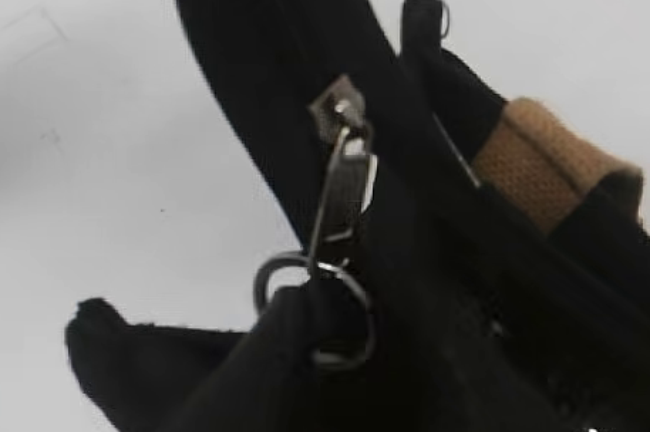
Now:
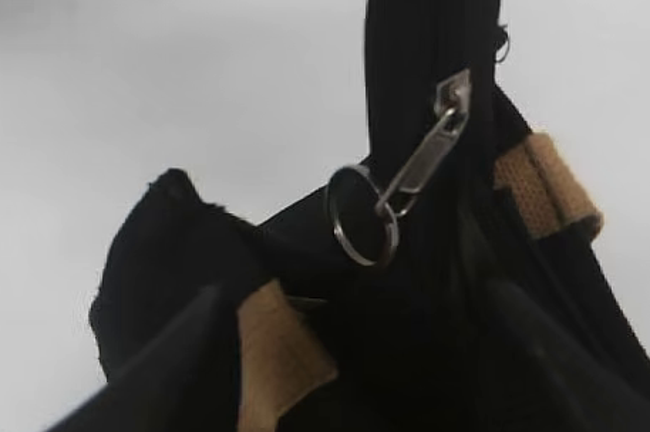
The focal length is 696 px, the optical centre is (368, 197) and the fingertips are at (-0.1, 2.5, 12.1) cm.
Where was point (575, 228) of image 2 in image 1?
[598, 194]
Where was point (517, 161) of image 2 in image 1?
[505, 140]
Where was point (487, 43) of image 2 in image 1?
[365, 31]
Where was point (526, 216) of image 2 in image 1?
[539, 198]
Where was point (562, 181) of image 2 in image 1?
[561, 145]
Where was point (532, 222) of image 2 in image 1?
[548, 202]
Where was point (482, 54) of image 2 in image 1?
[367, 46]
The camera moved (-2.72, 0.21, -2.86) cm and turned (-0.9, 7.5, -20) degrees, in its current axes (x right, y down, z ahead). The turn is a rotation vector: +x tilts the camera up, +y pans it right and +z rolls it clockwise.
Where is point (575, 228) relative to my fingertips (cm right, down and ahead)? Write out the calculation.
In image 1: (598, 194)
Lens distortion: small
Without the rotation = (598, 194) rotated by (0.9, -7.5, 20) degrees = (492, 244)
Parallax in x = 492 - 575 = -83 px
Pixels from centre = 492 - 368 = 124 px
Depth = (focal length * move right - pixels from centre * move ahead) / parallax = (696 * (-2.72) - 124 * (-2.86)) / (-83) = (-1893.12 - (-354.64)) / (-83) = -1538.48 / (-83) = 18.5 cm
Right of the camera = (x - centre x) * depth / focal length = (575 - 368) * 18.5 / 696 = 5.5 cm
Down from the camera = (y - centre y) * depth / focal length = (228 - 197) * 18.5 / 696 = 0.8 cm
From the fingertips = (right, down, depth) - fingertips = (5.5, 0.8, 18.5) - (-0.1, 2.5, 12.1) = (5.6, -1.7, 6.4) cm
Would closing now pinch that exact spot? no
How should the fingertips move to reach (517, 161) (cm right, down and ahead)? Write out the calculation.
In image 1: (505, 140)
Lens distortion: small
Without the rotation = (505, 140) rotated by (0.9, -7.5, 20) degrees = (427, 164)
Parallax in x = 427 - 517 = -90 px
Pixels from centre = 427 - 368 = 59 px
Depth = (focal length * move right - pixels from centre * move ahead) / parallax = (696 * (-2.72) - 59 * (-2.86)) / (-90) = (-1893.12 - (-168.74)) / (-90) = -1724.38 / (-90) = 19.2 cm
Right of the camera = (x - centre x) * depth / focal length = (517 - 368) * 19.2 / 696 = 4.1 cm
Down from the camera = (y - centre y) * depth / focal length = (161 - 197) * 19.2 / 696 = -1.0 cm
From the fingertips = (right, down, depth) - fingertips = (4.1, -1.0, 19.2) - (-0.1, 2.5, 12.1) = (4.2, -3.5, 7.1) cm
Would closing now pinch that exact spot? no
